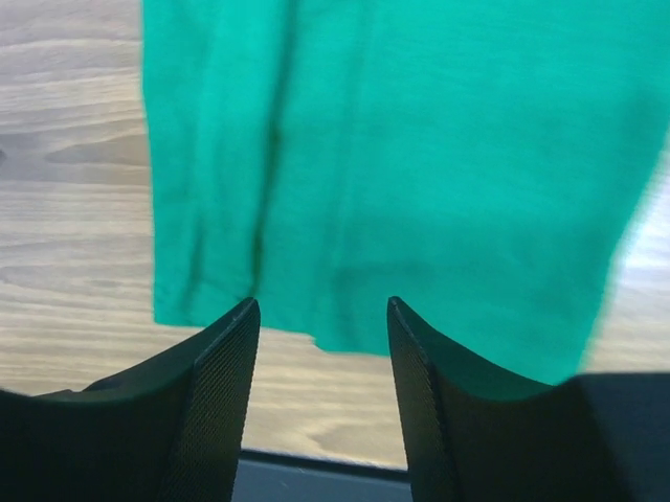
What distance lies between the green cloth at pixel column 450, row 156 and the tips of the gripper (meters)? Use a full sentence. The Euclidean distance from the gripper fingertips to the green cloth at pixel column 450, row 156 is 0.085 m.
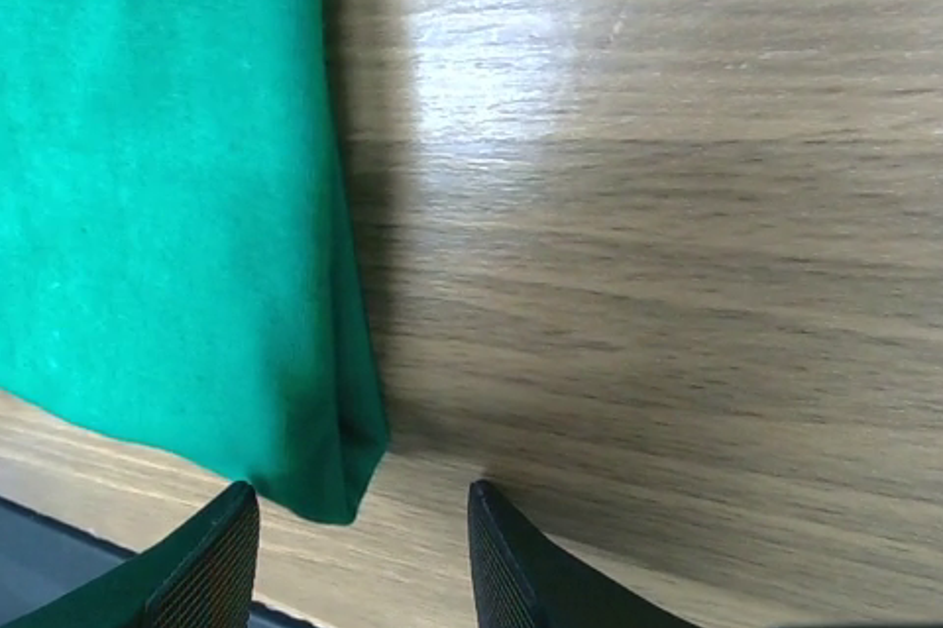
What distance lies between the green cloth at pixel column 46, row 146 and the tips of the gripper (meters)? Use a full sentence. The Euclidean distance from the gripper fingertips to the green cloth at pixel column 46, row 146 is 0.087 m.
